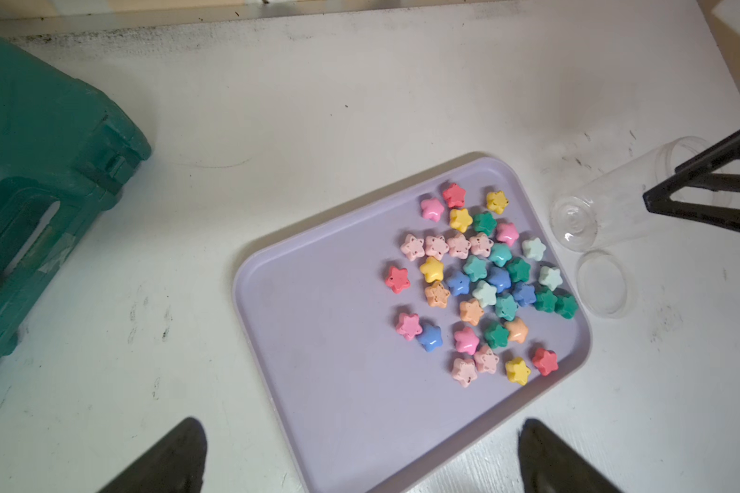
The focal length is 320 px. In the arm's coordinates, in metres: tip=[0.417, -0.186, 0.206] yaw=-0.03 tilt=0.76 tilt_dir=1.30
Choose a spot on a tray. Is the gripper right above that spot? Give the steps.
Tray: at (327, 367)
Going straight down, the gripper lands at: (316, 379)
Offset right in the image ≈ 0.010 m
Offset up in the image ≈ 0.009 m
Image right, in the arm's axes = (cos(yaw), sin(yaw)) = (cos(-0.03), sin(-0.03)) = (1.000, -0.030)
Image up, in the arm's axes = (-sin(yaw), cos(yaw)) = (0.030, 1.000)
Move = offset right × image right + offset up × image up = 0.010 × (1.000, -0.030) + 0.009 × (0.030, 1.000) = (0.010, 0.009) m
Target = tip + move = (0.417, -0.186) + (0.010, 0.009) = (0.427, -0.177) m
Length of the move = √(0.010² + 0.009²) = 0.013 m
Lined up (within 0.02 m)? 0.013 < 0.02, so yes
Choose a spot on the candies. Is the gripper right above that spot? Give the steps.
Candies: at (484, 294)
Going straight down, the gripper lands at: (316, 379)
Offset right in the image ≈ 0.157 m
Offset up in the image ≈ 0.072 m
Image right, in the arm's axes = (cos(yaw), sin(yaw)) = (cos(-0.03), sin(-0.03)) = (1.000, -0.030)
Image up, in the arm's axes = (-sin(yaw), cos(yaw)) = (0.030, 1.000)
Move = offset right × image right + offset up × image up = 0.157 × (1.000, -0.030) + 0.072 × (0.030, 1.000) = (0.159, 0.067) m
Target = tip + move = (0.417, -0.186) + (0.159, 0.067) = (0.576, -0.119) m
Length of the move = √(0.159² + 0.067²) = 0.173 m
Lined up (within 0.02 m)? 0.173 ≥ 0.02, so no
